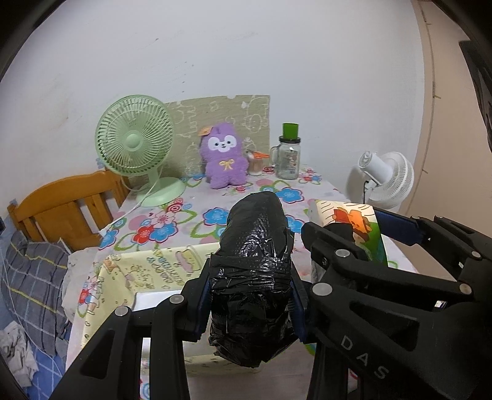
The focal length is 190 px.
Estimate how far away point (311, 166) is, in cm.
78.9
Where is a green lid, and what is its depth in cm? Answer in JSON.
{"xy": [290, 131], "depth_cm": 54.6}
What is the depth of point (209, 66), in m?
0.48
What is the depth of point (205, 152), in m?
0.57
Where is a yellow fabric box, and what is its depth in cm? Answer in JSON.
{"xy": [148, 271], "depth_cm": 24.2}
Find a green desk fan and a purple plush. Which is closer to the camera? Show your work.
Green desk fan: at (135, 145), depth ≈ 37.0 cm
Purple plush: at (224, 157), depth ≈ 56.0 cm
Compare the depths: 37.0 < 56.0
Closer to the camera: green desk fan
